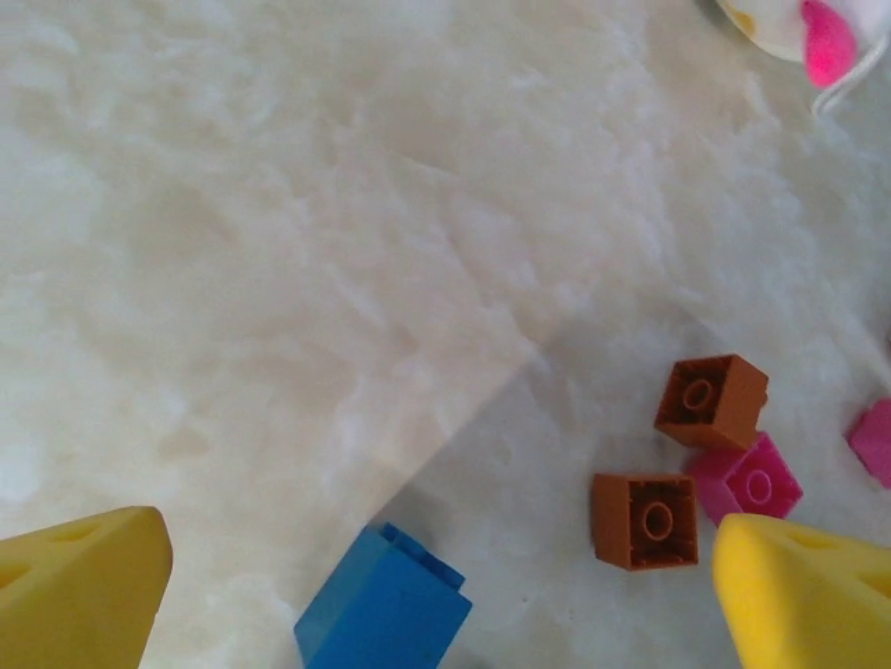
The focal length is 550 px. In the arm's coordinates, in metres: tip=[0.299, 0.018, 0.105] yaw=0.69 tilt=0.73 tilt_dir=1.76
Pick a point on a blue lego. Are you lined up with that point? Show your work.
Blue lego: at (383, 606)
Going straight down, the gripper lands at: (328, 488)
Gap right in the picture ≈ 0.009 m
Gap up in the picture ≈ -0.030 m
Picture right, in the arm's axes = (cos(yaw), sin(yaw)) = (cos(0.69), sin(0.69)) = (0.771, 0.637)
Picture up, in the arm's axes = (-sin(yaw), cos(yaw)) = (-0.637, 0.771)
Move = gap right · picture right + gap up · picture up = 0.009 · (0.771, 0.637) + (-0.030) · (-0.637, 0.771) = (0.026, -0.017) m
Goal = tip + move = (0.299, 0.018) + (0.026, -0.017) = (0.325, 0.001) m
Length of the move = √(0.026² + (-0.017)²) = 0.031 m
Lined up (within 0.02 m)? 0.031 ≥ 0.02, so no
